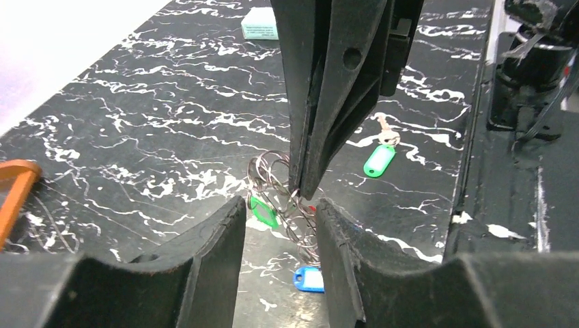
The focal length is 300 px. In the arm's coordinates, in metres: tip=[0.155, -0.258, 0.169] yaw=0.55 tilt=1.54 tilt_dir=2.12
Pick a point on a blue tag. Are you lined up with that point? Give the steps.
Blue tag: at (308, 280)
Spot straight below the gripper: (308, 288)
Error right in the image: about -0.001 m
Error up in the image: about 0.006 m
Image right, in the arm's axes = (cos(yaw), sin(yaw)) = (cos(0.55), sin(0.55)) = (0.853, 0.523)
Image up, in the arm's axes = (-sin(yaw), cos(yaw)) = (-0.523, 0.853)
Move = error right * image right + error up * image up = -0.001 * (0.853, 0.523) + 0.006 * (-0.523, 0.853) = (-0.004, 0.005) m
New position = tip + move = (0.155, -0.258) + (-0.004, 0.005) = (0.151, -0.253) m
Length of the move = sqrt((-0.004)^2 + 0.005^2) = 0.006 m
Lined up (within 0.02 m)? 0.006 < 0.02, so yes
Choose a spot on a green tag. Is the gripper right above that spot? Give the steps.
Green tag: at (379, 160)
Spot straight below the gripper: (308, 288)
Error right in the image: about 0.089 m
Error up in the image: about 0.135 m
Image right, in the arm's axes = (cos(yaw), sin(yaw)) = (cos(0.55), sin(0.55)) = (0.853, 0.523)
Image up, in the arm's axes = (-sin(yaw), cos(yaw)) = (-0.523, 0.853)
Move = error right * image right + error up * image up = 0.089 * (0.853, 0.523) + 0.135 * (-0.523, 0.853) = (0.005, 0.162) m
New position = tip + move = (0.155, -0.258) + (0.005, 0.162) = (0.160, -0.096) m
Length of the move = sqrt(0.005^2 + 0.162^2) = 0.162 m
Lined up (within 0.02 m)? 0.162 >= 0.02, so no
